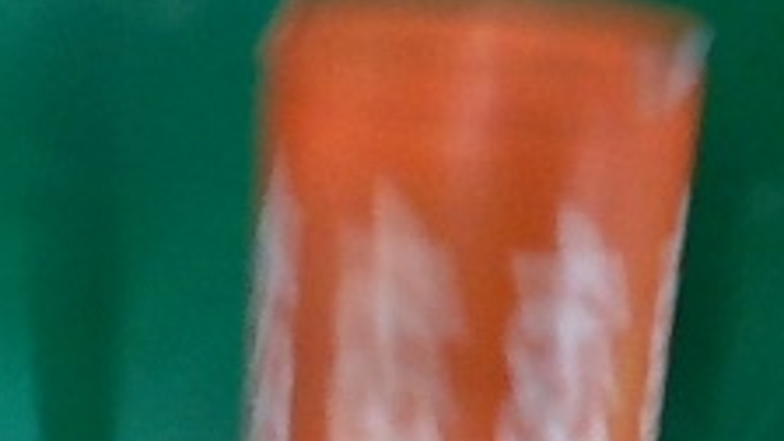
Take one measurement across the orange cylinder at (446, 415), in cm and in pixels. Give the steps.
Actual span ~ 4.2 cm
Opposite edges: (249, 404), (654, 428)
Span in pixels = sqrt((654 - 249)**2 + (428 - 404)**2) = 406 px
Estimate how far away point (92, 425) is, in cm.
16.7
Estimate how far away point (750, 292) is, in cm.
16.6
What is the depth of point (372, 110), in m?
0.124
